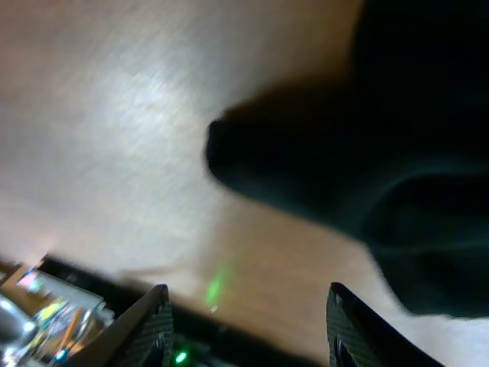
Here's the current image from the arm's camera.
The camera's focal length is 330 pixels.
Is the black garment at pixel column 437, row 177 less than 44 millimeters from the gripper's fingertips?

No.

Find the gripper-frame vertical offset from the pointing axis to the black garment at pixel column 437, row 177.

30 millimeters up.

